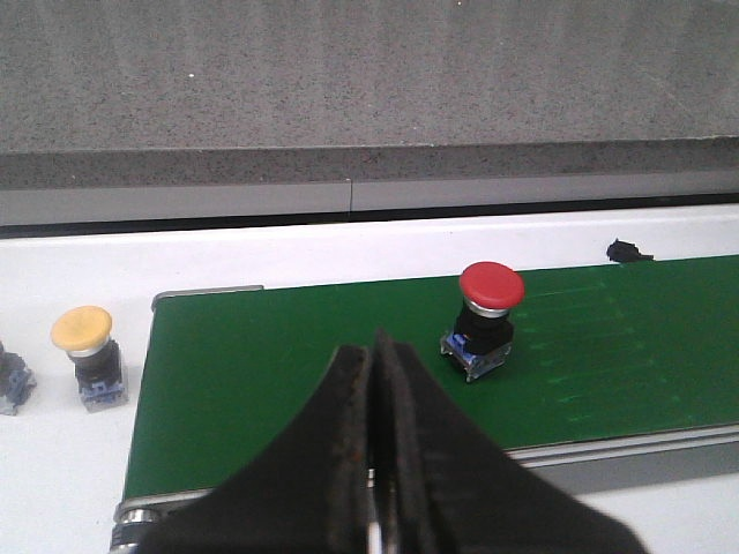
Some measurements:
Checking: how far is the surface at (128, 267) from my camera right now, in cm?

~52.9 cm

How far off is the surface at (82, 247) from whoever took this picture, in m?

~0.546 m

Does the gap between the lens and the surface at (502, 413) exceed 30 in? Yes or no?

no

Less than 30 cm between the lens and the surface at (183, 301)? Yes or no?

no

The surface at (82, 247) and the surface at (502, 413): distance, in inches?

~16.5 in

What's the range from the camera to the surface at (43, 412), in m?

~0.414 m

